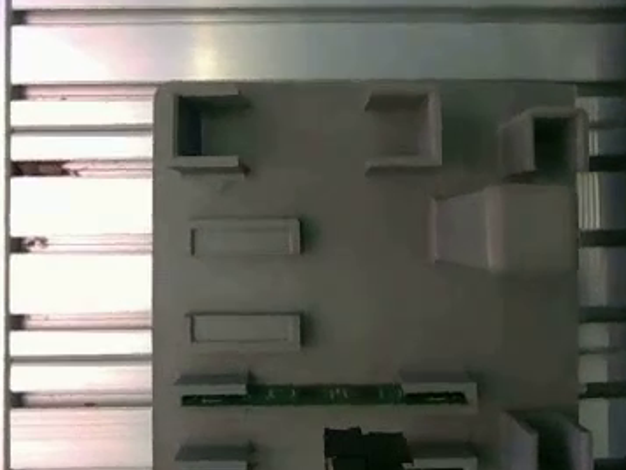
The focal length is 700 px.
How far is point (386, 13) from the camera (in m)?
0.368
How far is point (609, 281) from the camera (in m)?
0.362
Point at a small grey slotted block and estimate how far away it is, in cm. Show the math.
Pixel: (511, 228)
Edge pixels: (503, 185), (503, 272)
Size in the image = 272 - 185 = 87 px
Real size ~ 2.8 cm
Distance = focal length * real size / size in the image = 700 * 2.8 / 87 = 22.5 cm
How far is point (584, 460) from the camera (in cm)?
31.8
